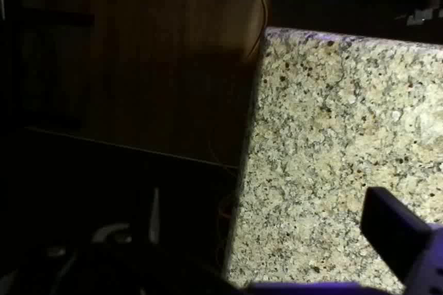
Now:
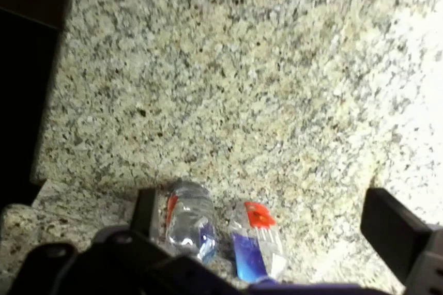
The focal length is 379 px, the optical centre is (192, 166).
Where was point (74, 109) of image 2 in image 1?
[251, 271]
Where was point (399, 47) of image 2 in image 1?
out of view
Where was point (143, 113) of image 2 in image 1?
[317, 270]
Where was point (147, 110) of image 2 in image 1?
[321, 267]
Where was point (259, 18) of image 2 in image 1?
[429, 173]
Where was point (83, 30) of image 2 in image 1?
[256, 205]
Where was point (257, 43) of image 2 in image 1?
[431, 196]
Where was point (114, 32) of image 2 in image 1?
[283, 203]
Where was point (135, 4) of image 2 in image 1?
[300, 178]
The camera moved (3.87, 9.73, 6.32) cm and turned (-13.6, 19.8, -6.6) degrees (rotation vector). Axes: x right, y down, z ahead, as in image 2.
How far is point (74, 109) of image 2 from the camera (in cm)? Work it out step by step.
In image 1: (251, 271)
Lens distortion: small
Without the rotation = (251, 271) rotated by (13.6, -19.8, 6.6) degrees = (111, 177)
Shift in y = 177 − 109 = 68 px
Pixels from centre = 177 − 166 = 11 px
Depth = (focal length × move down − pixels from centre × move ahead) / shift = (379 × 9.73 − 11 × 6.32) / 68 = (3687.67 − 69.52) / 68 = 3618.15 / 68 = 53.2 cm
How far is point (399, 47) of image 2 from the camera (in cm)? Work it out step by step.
In image 1: out of view, so can't triangulate
Depth by eye ≈ 49.6 cm
